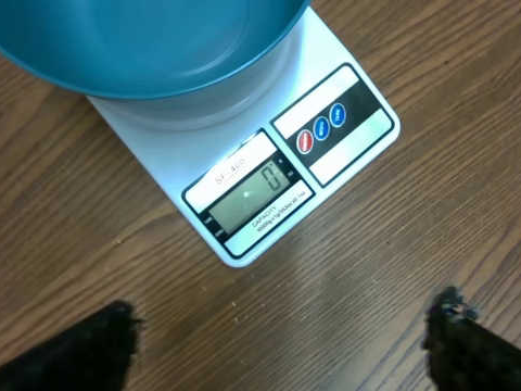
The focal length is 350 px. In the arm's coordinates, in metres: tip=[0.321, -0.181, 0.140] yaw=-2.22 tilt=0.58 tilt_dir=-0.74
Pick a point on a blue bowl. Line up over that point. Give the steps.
Blue bowl: pixel (118, 49)
Spot straight below the gripper: (271, 271)
Gap right in the image ≈ -0.094 m
Gap up in the image ≈ 0.133 m
Image right, in the arm's axes = (cos(yaw), sin(yaw)) = (cos(-2.22), sin(-2.22)) = (-0.605, -0.797)
Image up, in the arm's axes = (-sin(yaw), cos(yaw)) = (0.797, -0.605)
Move = gap right × image right + gap up × image up = -0.094 × (-0.605, -0.797) + 0.133 × (0.797, -0.605) = (0.163, -0.006) m
Goal = tip + move = (0.321, -0.181) + (0.163, -0.006) = (0.484, -0.187) m
Distance to move = √(0.163² + (-0.006)²) = 0.163 m
Lined up already (within 0.02 m)? 0.163 ≥ 0.02, so no
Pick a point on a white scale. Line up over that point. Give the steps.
White scale: pixel (249, 147)
Spot straight below the gripper: (271, 271)
Gap right in the image ≈ -0.015 m
Gap up in the image ≈ 0.080 m
Image right, in the arm's axes = (cos(yaw), sin(yaw)) = (cos(-2.22), sin(-2.22)) = (-0.605, -0.797)
Image up, in the arm's axes = (-sin(yaw), cos(yaw)) = (0.797, -0.605)
Move = gap right × image right + gap up × image up = -0.015 × (-0.605, -0.797) + 0.080 × (0.797, -0.605) = (0.073, -0.036) m
Goal = tip + move = (0.321, -0.181) + (0.073, -0.036) = (0.394, -0.217) m
Distance to move = √(0.073² + (-0.036)²) = 0.081 m
Lined up already (within 0.02 m)? 0.081 ≥ 0.02, so no
